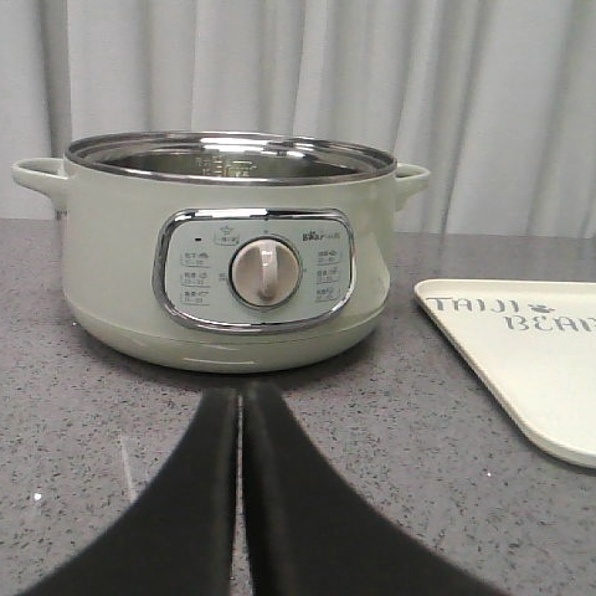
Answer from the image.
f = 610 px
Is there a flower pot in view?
no
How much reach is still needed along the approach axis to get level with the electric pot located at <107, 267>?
about 0.255m
